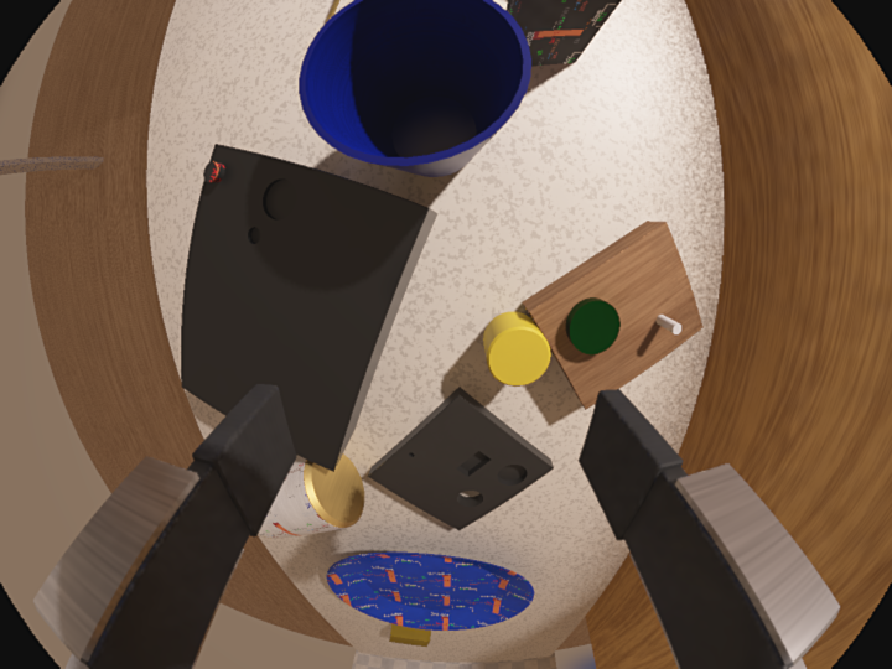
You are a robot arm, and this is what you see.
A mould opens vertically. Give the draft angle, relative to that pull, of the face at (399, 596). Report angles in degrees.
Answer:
approx. 89 deg
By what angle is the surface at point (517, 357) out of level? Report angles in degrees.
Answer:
approx. 0 deg
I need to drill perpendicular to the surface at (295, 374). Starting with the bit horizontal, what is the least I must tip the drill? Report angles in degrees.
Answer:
approx. 90 deg
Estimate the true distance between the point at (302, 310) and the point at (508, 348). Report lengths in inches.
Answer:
approx. 5 inches
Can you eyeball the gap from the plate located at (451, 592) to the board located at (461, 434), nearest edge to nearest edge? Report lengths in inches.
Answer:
approx. 1 inch
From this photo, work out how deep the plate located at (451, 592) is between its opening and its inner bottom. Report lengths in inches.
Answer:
approx. 1 inch
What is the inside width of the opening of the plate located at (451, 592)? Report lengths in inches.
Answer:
approx. 11 inches
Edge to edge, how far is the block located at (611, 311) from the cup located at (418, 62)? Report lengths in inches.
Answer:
approx. 4 inches
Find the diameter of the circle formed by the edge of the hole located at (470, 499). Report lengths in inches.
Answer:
approx. 1 inch
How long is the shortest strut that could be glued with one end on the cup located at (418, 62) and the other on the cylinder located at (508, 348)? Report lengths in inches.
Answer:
approx. 4 inches
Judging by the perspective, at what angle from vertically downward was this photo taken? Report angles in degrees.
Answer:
approx. 19 deg
